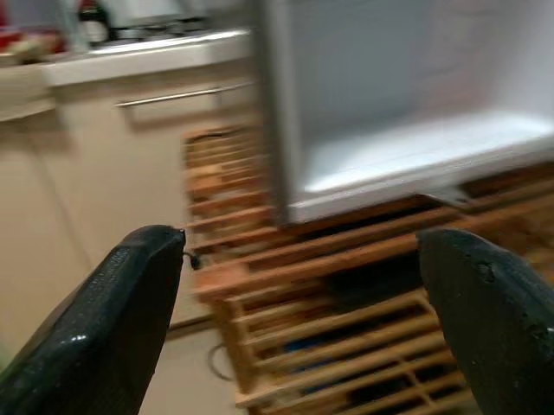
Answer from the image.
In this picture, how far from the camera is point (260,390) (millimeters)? 406mm
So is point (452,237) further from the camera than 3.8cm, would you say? yep
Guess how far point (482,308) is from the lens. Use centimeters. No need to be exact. 7cm
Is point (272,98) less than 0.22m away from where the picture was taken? nope
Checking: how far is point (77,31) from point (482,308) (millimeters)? 1230mm
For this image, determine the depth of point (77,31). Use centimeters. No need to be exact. 101cm
